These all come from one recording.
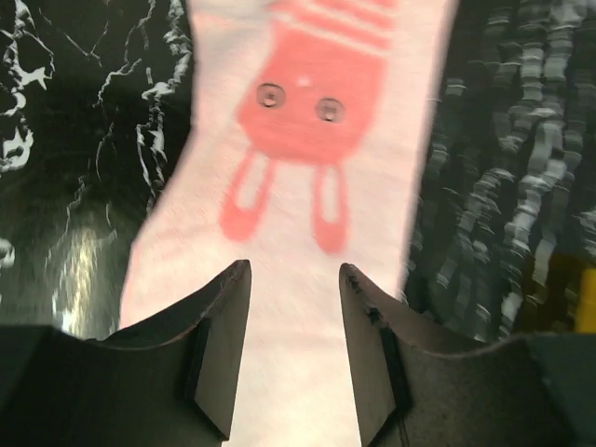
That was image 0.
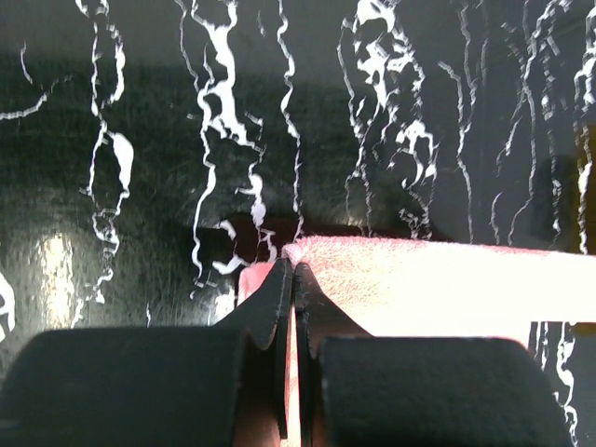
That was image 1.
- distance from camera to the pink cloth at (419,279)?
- Depth: 179 millimetres.
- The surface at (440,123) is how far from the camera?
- It's 255 millimetres away.
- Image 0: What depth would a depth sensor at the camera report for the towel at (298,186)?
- The towel at (298,186) sits about 313 millimetres away.
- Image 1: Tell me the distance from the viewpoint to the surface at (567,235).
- About 319 millimetres from the camera.
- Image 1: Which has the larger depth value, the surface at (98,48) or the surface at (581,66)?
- That would be the surface at (581,66).
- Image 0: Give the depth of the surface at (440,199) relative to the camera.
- Depth: 360 millimetres.
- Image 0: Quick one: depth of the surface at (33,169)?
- I'd estimate 251 millimetres.
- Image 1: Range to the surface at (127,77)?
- It's roughly 178 millimetres from the lens.
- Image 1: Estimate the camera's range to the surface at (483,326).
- The camera is 201 millimetres from the surface at (483,326).
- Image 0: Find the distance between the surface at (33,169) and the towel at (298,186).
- Close to 195 millimetres.
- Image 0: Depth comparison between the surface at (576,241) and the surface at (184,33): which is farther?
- The surface at (576,241) is further.
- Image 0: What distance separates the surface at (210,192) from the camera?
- I'd say 290 millimetres.
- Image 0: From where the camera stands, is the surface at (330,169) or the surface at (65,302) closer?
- The surface at (65,302), it seems.
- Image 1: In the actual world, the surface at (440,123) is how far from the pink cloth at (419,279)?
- Just about 131 millimetres.
